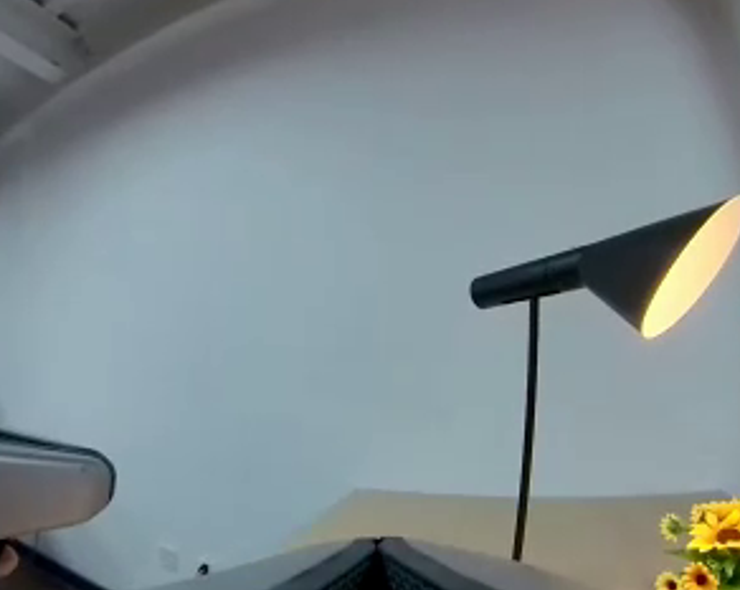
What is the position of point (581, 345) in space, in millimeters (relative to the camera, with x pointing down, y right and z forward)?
(112, 514, 850)

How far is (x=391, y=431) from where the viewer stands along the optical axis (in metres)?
0.958

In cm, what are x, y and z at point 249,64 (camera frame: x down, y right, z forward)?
(-89.3, -45.5, 135.7)

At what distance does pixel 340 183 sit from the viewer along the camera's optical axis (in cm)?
114.2

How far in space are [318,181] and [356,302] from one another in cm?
40.6

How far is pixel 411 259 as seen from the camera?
103.2cm

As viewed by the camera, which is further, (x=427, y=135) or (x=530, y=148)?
(x=427, y=135)

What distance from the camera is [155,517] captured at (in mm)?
1149

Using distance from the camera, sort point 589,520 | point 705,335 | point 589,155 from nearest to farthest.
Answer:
1. point 589,520
2. point 705,335
3. point 589,155

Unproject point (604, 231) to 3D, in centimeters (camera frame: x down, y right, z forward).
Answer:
(-17.6, 59.4, 89.2)

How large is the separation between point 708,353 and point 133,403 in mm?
1821

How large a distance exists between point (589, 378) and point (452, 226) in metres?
0.522

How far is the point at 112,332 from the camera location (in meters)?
1.357

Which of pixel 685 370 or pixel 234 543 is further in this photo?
pixel 234 543

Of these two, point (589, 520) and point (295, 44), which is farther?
point (295, 44)

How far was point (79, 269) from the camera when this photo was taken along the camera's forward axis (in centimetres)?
149.3

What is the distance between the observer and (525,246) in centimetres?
94.6

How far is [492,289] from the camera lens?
45.4 cm

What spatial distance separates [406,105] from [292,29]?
2.051ft

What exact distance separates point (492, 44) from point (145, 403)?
1.680 m

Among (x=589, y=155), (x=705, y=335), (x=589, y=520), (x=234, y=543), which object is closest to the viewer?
(x=589, y=520)

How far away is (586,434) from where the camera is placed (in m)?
0.806

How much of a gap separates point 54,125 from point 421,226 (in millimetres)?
2262
